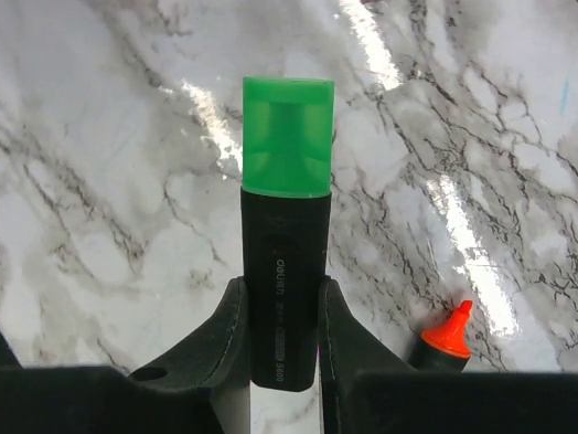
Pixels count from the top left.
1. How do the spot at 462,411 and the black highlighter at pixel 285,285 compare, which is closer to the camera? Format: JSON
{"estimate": "spot at 462,411"}
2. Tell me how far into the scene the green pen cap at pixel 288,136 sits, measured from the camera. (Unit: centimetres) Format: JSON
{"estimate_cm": 11.8}
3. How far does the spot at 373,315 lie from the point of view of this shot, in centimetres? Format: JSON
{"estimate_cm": 23.3}
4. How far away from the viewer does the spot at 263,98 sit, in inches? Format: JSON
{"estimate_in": 4.6}
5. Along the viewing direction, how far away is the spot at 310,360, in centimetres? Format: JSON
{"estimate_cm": 13.8}
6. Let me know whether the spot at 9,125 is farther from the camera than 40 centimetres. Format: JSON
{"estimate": false}
